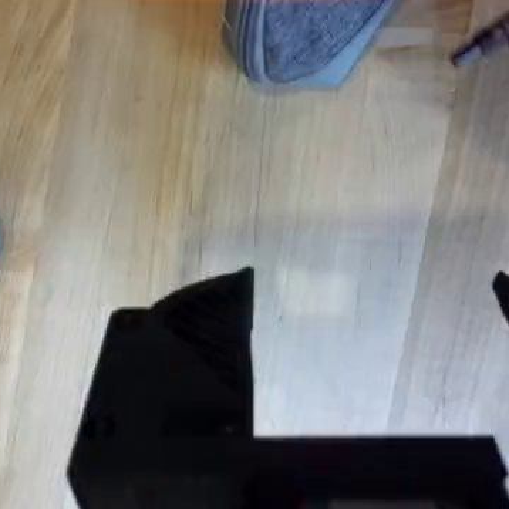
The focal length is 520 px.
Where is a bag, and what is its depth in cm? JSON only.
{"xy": [302, 39], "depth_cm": 24.6}
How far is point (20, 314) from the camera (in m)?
0.332
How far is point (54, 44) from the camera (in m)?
0.324
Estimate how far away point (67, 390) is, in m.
0.325
